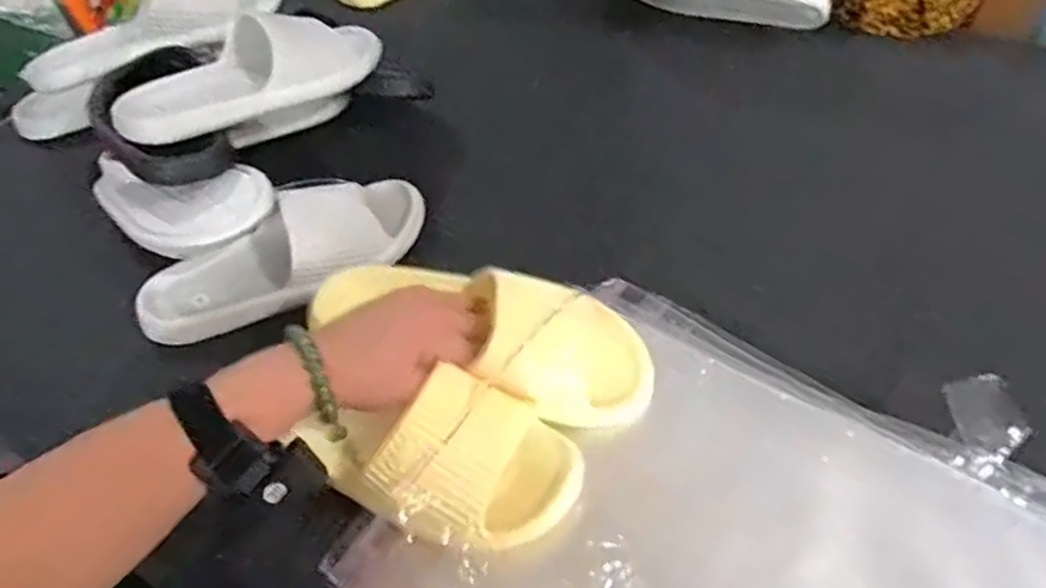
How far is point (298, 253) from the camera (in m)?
0.62
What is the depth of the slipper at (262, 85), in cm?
70.1
